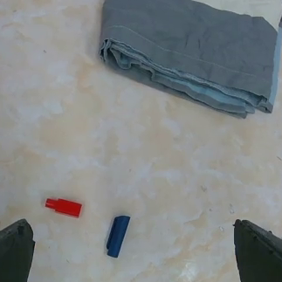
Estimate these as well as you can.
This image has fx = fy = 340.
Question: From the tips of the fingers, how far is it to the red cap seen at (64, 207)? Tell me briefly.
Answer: The distance from the fingertips to the red cap seen at (64, 207) is 18.7 centimeters.

